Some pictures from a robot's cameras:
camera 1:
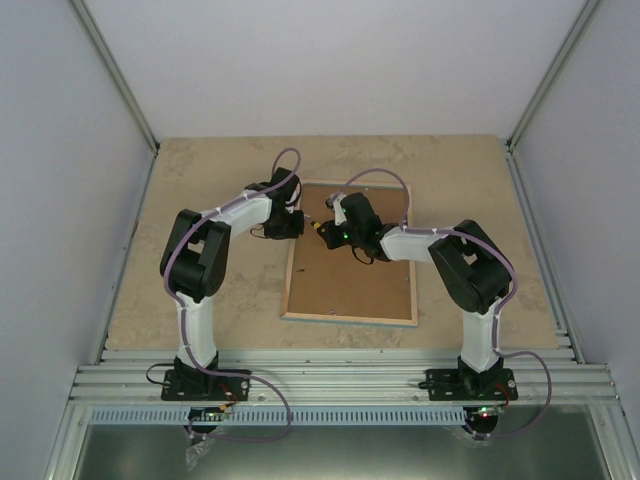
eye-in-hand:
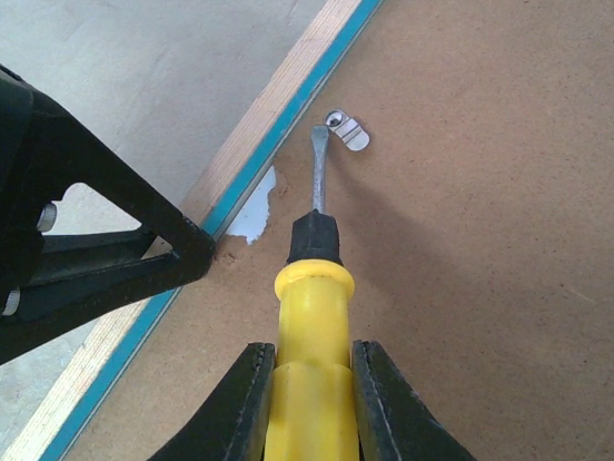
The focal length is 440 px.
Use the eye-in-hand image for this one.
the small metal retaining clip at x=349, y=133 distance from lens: 16 cm
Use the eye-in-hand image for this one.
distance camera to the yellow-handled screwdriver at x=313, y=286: 10 cm
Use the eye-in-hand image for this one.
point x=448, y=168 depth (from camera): 14 cm
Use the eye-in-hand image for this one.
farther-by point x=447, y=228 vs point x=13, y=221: 5 cm
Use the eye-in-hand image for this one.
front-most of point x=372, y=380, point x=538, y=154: point x=372, y=380
